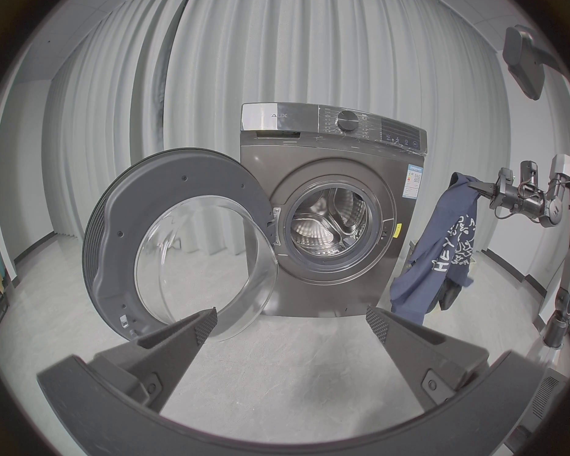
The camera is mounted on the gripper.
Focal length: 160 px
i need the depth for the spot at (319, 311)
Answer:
662 mm.
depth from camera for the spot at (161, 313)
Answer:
221 mm.
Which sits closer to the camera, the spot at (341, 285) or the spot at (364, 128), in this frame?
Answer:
The spot at (364, 128).
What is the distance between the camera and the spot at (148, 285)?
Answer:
202 mm.
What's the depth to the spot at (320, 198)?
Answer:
758 mm.
